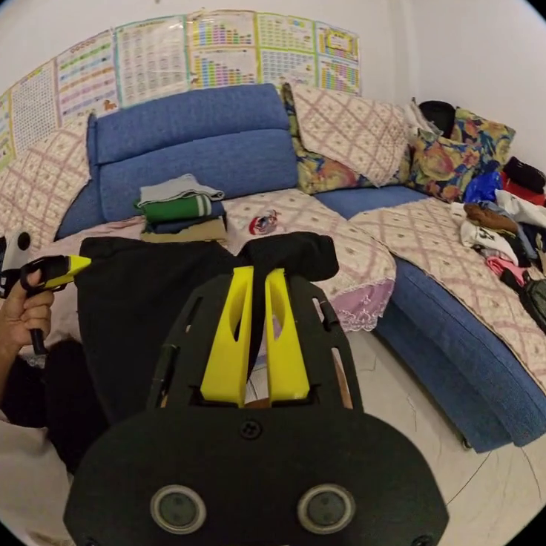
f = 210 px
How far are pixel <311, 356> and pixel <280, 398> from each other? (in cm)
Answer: 1.9 centimeters
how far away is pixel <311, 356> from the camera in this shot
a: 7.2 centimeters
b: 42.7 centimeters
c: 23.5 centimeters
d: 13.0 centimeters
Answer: a
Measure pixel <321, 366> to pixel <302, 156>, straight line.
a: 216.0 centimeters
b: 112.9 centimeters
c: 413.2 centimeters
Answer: b
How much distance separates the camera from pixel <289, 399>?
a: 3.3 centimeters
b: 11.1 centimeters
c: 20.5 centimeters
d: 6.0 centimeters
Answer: d
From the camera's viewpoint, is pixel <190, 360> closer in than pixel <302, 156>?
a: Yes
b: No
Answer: a
